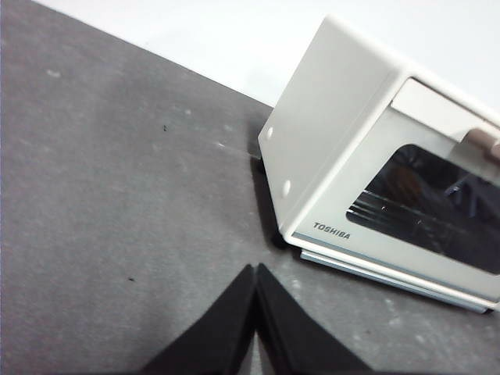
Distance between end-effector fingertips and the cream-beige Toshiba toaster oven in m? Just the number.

0.201

